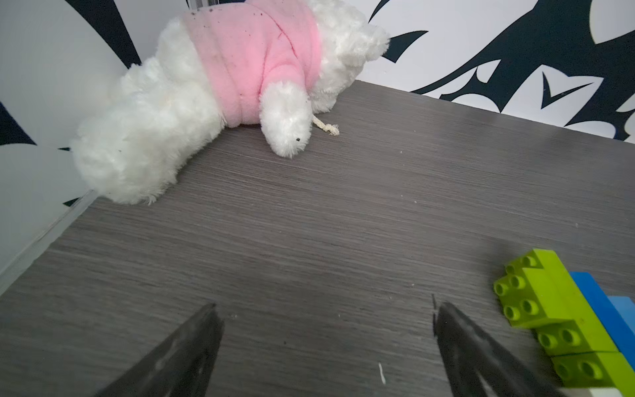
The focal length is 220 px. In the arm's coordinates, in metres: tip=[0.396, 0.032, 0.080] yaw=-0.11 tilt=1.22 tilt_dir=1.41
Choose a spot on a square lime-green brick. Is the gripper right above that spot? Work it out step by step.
Square lime-green brick: pixel (545, 305)
Spot straight below the gripper: (309, 347)
Offset right in the image ≈ 0.160 m
Offset up in the image ≈ 0.021 m
Image right, in the arm's axes = (cos(yaw), sin(yaw)) = (cos(-0.11), sin(-0.11)) = (0.994, -0.110)
Image up, in the arm's axes = (-sin(yaw), cos(yaw)) = (0.110, 0.994)
Move = offset right × image right + offset up × image up = 0.160 × (0.994, -0.110) + 0.021 × (0.110, 0.994) = (0.161, 0.003) m
Target = tip + move = (0.396, 0.032) + (0.161, 0.003) = (0.557, 0.035) m
Length of the move = √(0.161² + 0.003²) = 0.161 m
Lined up (within 0.02 m)? 0.161 ≥ 0.02, so no
